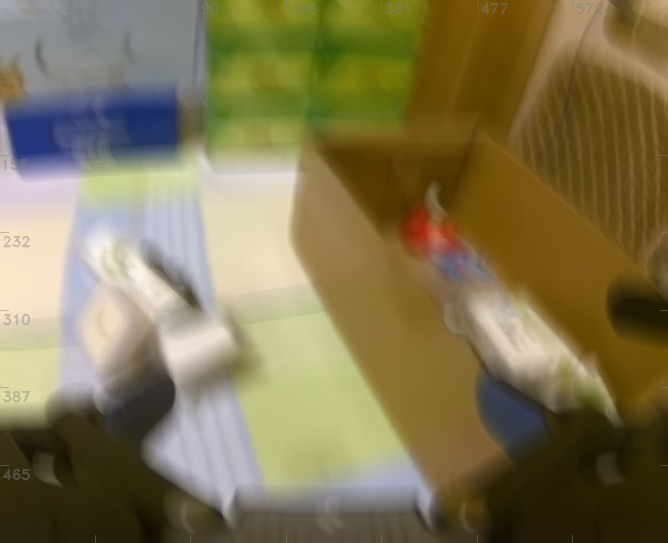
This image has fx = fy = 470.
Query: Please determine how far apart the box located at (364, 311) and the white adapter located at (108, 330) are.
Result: Approximately 197 mm
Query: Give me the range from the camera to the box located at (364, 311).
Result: Approximately 357 mm
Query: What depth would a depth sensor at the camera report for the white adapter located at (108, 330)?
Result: Approximately 325 mm
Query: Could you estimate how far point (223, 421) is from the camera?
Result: Approximately 334 mm
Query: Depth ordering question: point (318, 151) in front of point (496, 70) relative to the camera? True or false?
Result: True
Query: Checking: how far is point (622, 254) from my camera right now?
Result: Approximately 354 mm
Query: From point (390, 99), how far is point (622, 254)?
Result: Approximately 354 mm
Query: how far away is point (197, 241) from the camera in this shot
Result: Approximately 469 mm
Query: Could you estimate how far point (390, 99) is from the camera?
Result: Approximately 579 mm
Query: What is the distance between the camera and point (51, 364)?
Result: Approximately 333 mm
